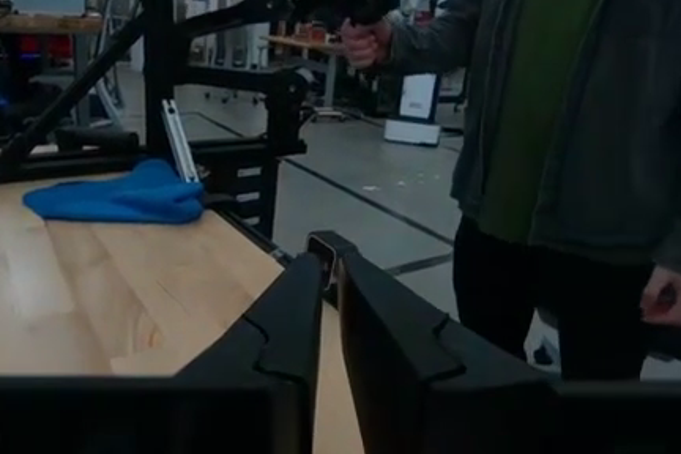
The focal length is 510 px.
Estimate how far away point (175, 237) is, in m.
0.570
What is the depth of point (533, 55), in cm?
62.9
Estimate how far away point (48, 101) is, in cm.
266.9
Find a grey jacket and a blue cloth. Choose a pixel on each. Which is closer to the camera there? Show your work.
Grey jacket: at (634, 95), depth ~ 56.0 cm
Blue cloth: at (117, 197), depth ~ 64.0 cm
Comparison: 56.0 < 64.0
Closer to the camera: grey jacket
